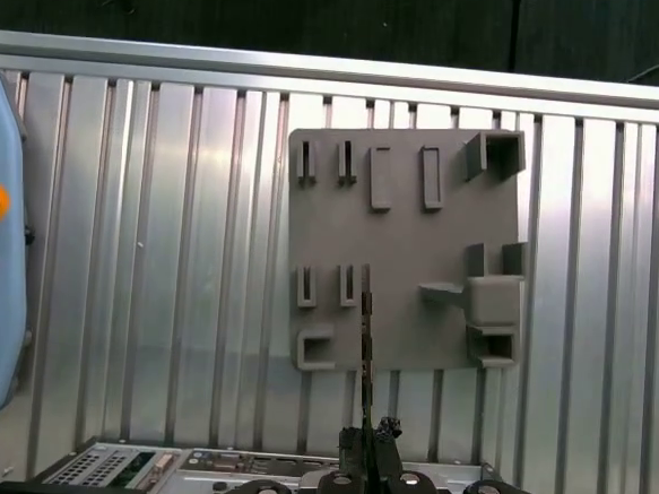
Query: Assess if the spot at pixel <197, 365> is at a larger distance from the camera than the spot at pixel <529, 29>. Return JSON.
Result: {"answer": false}
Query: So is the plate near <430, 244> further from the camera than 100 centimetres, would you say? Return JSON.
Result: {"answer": false}
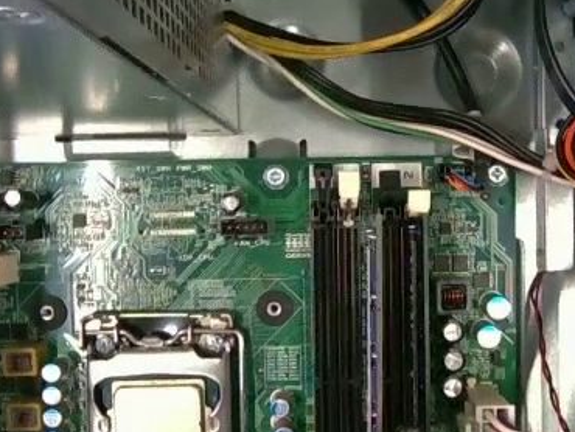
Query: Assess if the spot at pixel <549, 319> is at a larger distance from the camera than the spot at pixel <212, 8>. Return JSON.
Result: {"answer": true}
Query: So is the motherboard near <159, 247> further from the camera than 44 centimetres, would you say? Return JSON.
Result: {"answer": false}
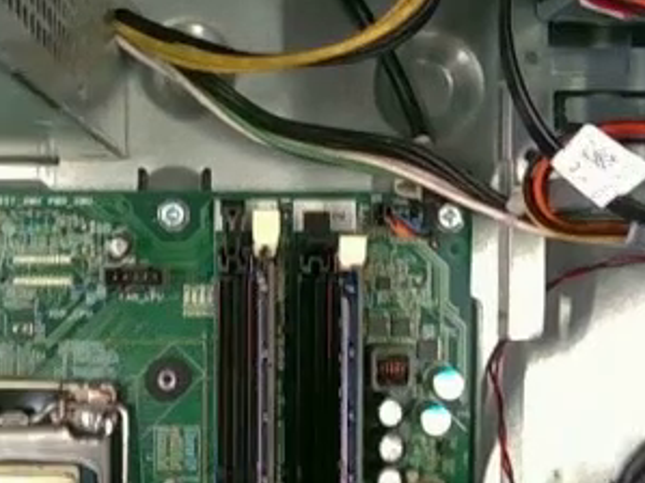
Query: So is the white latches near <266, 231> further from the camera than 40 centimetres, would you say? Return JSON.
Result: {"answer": false}
